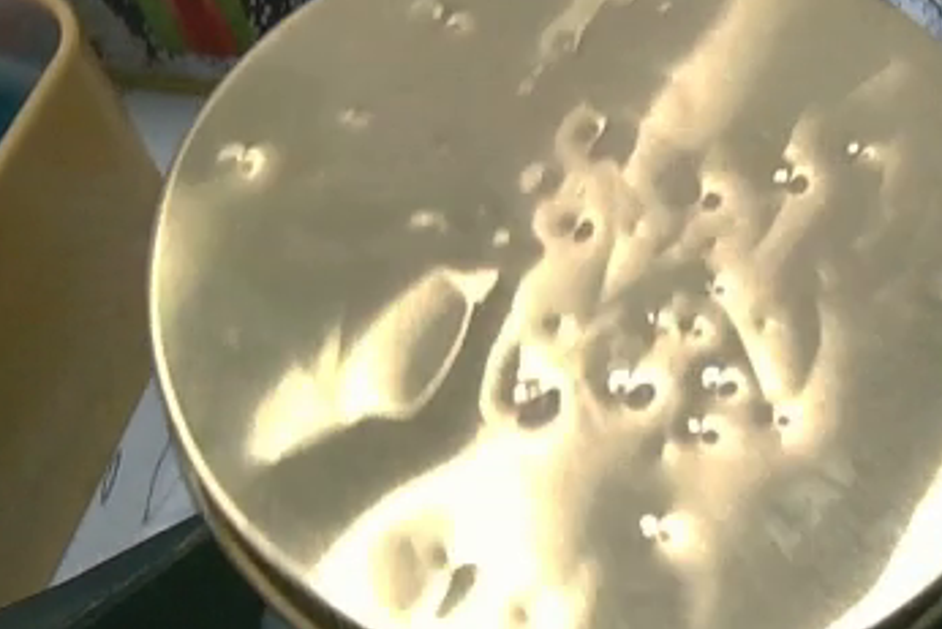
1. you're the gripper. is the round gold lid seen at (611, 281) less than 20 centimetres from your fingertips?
Yes
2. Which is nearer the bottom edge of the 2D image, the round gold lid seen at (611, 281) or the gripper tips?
The gripper tips
